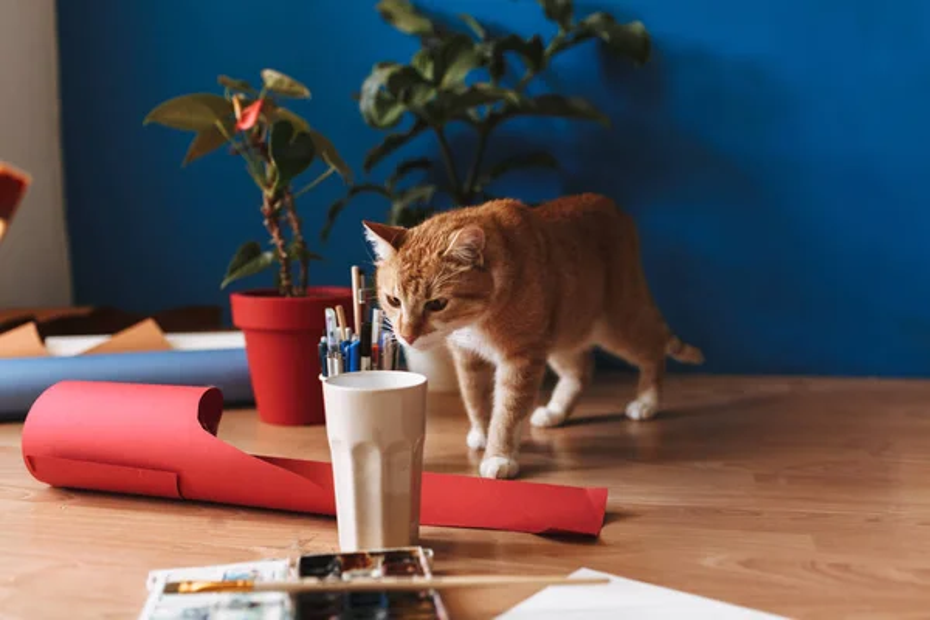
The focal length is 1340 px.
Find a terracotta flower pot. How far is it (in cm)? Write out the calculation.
Position in the image: (285, 349)
Edges: (285, 298), (287, 425)
Apparent size = √((287 - 285)² + (425 - 298)²) = 127 px
Physical size ≈ 12.7 cm
Distance from the camera = focal length · physical size / apparent size = 1340 · 12.7 / 127 = 134.0 cm
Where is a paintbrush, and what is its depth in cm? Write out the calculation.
Position in the image: (377, 585)
Edges: (163, 591), (606, 582)
Apparent size = √((606 - 163)² + (591 - 582)²) = 443 px
Physical size ≈ 27.7 cm
Distance from the camera = focal length · physical size / apparent size = 1340 · 27.7 / 443 = 83.8 cm
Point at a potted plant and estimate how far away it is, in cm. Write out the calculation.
Position in the image: (284, 250)
Edges: (244, 82), (303, 423)
Apparent size = √((303 - 244)² + (423 - 82)²) = 346 px
Physical size ≈ 34.4 cm
Distance from the camera = focal length · physical size / apparent size = 1340 · 34.4 / 346 = 133.2 cm
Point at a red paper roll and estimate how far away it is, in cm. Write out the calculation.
Position in the image: (231, 475)
Edges: (27, 423), (599, 521)
Apparent size = √((599 - 27)² + (521 - 423)²) = 580 px
Physical size ≈ 46.1 cm
Distance from the camera = focal length · physical size / apparent size = 1340 · 46.1 / 580 = 106.5 cm
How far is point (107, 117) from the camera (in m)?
1.785
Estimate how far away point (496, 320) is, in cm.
120.6
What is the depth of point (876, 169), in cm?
158.8
